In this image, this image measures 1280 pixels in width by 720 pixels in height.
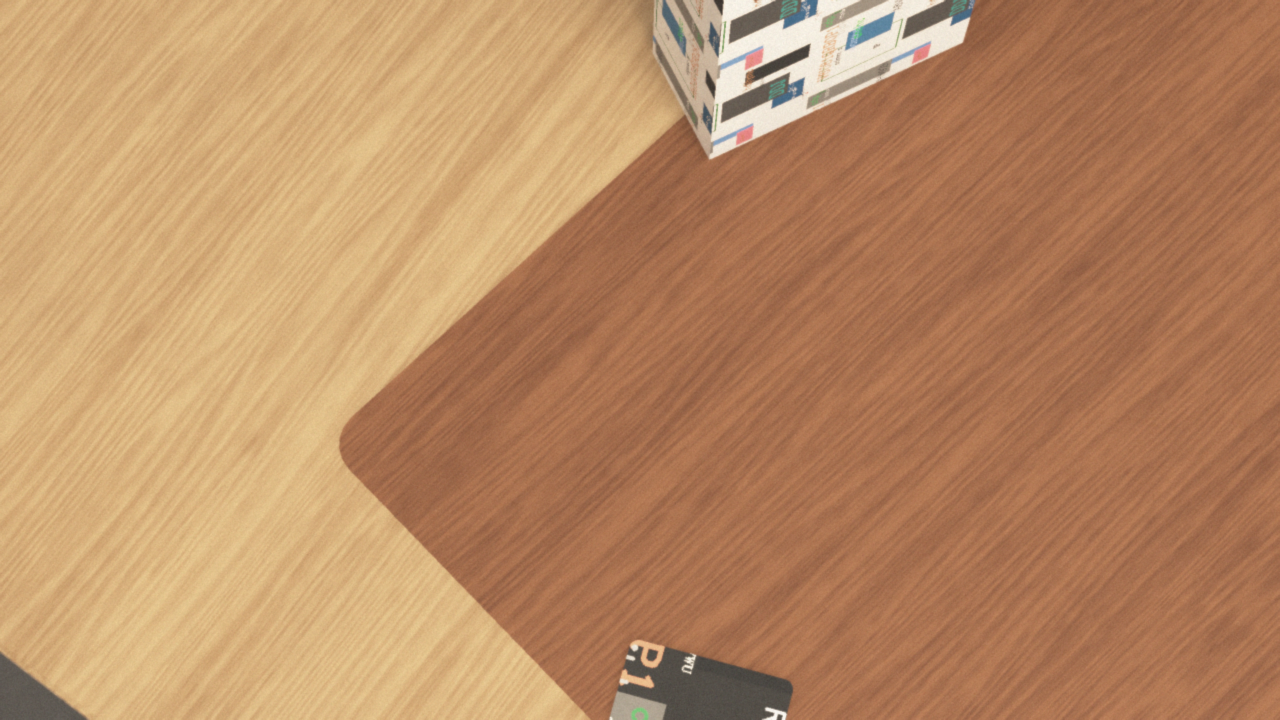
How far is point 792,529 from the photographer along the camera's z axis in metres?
0.928

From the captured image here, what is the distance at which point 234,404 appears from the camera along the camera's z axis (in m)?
0.938

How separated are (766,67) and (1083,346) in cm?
14.4

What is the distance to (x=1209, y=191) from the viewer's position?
0.961 meters

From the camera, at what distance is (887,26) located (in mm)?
923

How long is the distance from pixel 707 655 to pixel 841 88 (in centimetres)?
19.6

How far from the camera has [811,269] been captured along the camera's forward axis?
3.125 feet

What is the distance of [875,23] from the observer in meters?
0.915

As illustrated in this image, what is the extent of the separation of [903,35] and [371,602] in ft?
0.831

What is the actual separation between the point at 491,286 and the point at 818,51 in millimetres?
134

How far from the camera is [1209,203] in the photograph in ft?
3.150

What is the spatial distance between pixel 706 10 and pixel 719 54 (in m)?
0.017

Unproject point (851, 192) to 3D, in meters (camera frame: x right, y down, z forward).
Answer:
(0.071, -0.056, 0.960)

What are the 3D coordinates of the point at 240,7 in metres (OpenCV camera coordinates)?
(-0.136, -0.120, 0.978)

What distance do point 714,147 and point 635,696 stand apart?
184mm

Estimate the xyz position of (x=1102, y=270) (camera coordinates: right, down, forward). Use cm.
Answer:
(15.4, -3.0, 95.3)

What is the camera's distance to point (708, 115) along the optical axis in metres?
0.930

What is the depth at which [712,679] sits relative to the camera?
913 mm
